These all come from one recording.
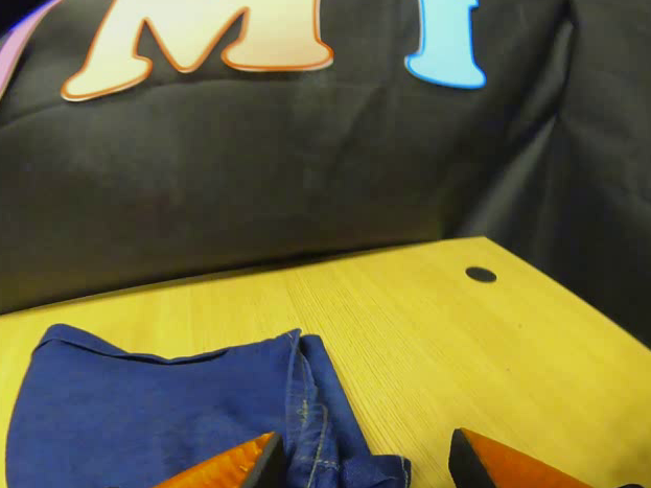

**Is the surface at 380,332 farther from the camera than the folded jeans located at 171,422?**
Yes

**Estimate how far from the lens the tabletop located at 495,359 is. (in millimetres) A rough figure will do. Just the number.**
287

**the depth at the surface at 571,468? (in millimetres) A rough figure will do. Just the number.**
156

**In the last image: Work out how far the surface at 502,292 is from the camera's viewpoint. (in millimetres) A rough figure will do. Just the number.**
402

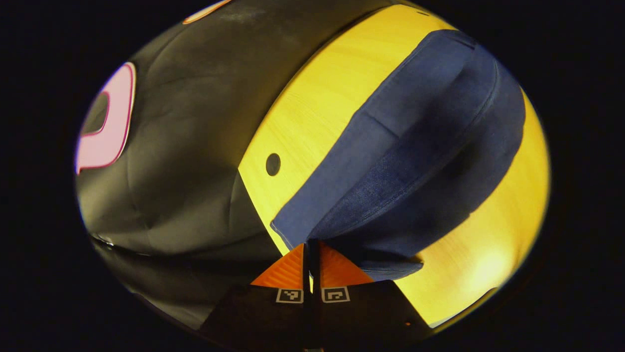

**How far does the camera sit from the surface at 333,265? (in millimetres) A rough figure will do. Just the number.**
93

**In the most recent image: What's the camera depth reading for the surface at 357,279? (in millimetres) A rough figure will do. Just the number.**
73

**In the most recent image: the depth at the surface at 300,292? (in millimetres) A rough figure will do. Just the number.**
61

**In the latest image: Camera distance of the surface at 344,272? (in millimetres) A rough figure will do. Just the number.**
83

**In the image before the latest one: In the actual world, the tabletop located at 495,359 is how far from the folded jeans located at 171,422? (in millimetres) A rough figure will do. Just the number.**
310

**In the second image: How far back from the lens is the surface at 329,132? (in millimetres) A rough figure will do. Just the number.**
231

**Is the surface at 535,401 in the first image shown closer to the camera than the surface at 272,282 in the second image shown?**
No

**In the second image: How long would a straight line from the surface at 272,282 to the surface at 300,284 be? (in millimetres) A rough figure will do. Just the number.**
17

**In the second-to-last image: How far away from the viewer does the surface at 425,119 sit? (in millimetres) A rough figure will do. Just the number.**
408

